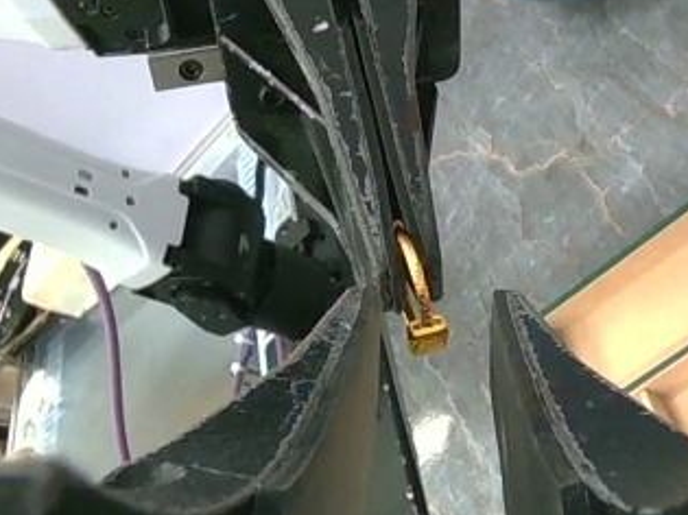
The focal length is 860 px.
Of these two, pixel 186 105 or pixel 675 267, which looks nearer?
pixel 675 267

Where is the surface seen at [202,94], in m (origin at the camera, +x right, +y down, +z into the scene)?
(-0.142, -0.165, 0.874)

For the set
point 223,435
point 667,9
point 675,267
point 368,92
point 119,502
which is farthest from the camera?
point 667,9

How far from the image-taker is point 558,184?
1.684 ft

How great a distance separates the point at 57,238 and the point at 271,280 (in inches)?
5.66

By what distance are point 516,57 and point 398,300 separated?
1.513 feet

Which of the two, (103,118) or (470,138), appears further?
(103,118)

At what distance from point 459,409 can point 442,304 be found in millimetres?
74

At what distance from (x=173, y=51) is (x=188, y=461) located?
0.152 metres

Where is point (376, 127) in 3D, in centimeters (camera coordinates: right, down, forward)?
(0.6, -2.4, 15.9)

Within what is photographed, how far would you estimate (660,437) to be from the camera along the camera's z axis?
0.081 metres

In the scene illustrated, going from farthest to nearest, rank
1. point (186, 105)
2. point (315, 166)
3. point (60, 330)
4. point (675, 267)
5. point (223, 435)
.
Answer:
1. point (60, 330)
2. point (186, 105)
3. point (675, 267)
4. point (315, 166)
5. point (223, 435)

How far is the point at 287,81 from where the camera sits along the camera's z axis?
186mm

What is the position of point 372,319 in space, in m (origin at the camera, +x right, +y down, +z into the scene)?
(0.005, 0.009, 0.131)

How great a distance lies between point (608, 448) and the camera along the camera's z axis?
0.079 metres

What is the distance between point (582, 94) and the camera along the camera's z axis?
0.520 m

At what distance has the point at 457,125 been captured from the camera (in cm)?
60.7

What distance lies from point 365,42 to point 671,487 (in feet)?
0.369

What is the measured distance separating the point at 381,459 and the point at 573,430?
0.482m

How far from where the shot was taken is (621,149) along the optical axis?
482 millimetres

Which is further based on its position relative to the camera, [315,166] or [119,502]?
[315,166]

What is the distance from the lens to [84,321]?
0.988m

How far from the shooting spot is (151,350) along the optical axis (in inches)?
33.19
